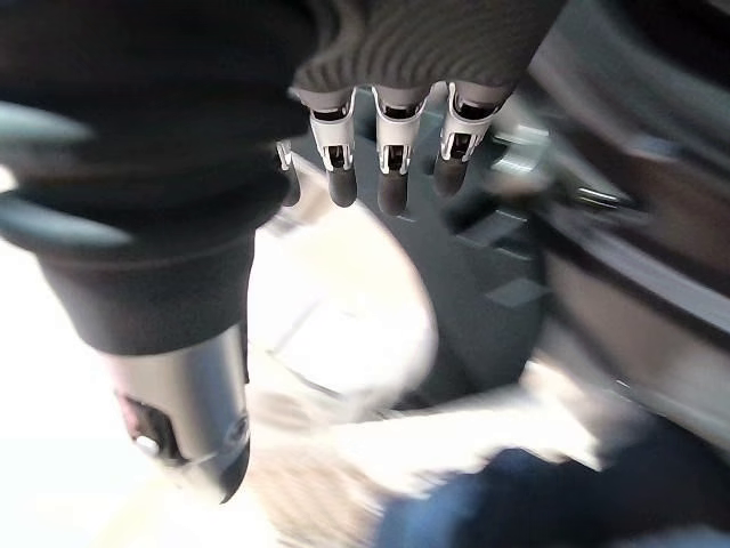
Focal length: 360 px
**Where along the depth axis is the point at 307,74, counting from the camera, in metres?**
about 0.072 m

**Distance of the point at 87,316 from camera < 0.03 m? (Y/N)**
N

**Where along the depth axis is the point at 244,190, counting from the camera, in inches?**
about 2.4 in

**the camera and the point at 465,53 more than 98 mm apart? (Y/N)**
N

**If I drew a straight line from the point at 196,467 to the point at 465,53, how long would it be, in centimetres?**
about 11.3 cm

